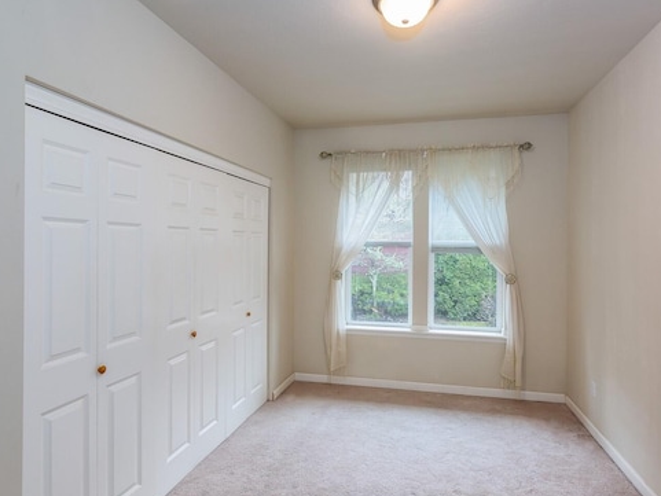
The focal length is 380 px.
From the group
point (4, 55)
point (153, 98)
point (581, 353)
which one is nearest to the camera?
point (4, 55)

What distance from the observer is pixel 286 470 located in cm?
242

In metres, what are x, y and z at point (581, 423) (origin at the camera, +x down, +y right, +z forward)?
(1.40, 2.01, 2.94)

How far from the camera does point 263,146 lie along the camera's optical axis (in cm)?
330

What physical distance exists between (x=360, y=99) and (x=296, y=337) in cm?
243

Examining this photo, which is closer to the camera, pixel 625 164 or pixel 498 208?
pixel 625 164

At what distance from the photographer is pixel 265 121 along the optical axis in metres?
3.36

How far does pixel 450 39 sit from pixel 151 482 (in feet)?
9.77

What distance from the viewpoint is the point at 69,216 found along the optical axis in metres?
1.63

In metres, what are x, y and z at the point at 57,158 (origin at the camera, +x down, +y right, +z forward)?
(-0.36, -1.08, 1.58)

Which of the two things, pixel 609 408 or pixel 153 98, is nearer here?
pixel 153 98

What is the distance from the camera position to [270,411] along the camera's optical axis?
329 centimetres

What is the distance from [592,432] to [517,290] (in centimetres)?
122

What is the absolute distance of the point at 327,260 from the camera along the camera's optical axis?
395cm

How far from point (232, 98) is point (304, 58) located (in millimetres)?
643

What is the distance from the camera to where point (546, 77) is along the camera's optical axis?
265 cm

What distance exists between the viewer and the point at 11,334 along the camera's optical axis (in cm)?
140

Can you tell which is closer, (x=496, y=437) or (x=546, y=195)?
(x=496, y=437)

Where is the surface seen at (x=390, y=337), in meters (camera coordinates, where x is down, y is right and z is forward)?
(0.89, 0.61, 3.78)

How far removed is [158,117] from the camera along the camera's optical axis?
6.83 ft

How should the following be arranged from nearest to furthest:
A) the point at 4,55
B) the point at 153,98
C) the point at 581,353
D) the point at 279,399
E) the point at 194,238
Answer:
the point at 4,55
the point at 153,98
the point at 194,238
the point at 581,353
the point at 279,399

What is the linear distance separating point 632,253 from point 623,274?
0.61 feet

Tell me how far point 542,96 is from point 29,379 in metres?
3.63
